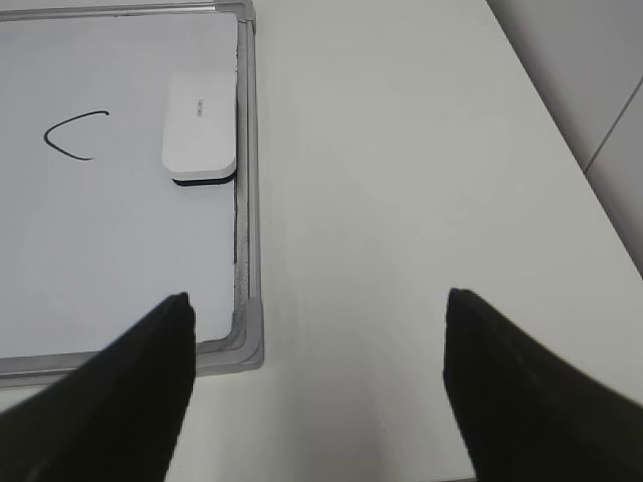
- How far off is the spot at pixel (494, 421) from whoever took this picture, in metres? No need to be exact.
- Roughly 0.09 metres.
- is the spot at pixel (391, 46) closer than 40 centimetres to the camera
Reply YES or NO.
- NO
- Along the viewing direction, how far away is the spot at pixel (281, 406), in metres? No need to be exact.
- It's 0.32 metres away.
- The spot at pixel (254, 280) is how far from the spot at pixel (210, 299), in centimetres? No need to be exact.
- The distance is about 3 centimetres.
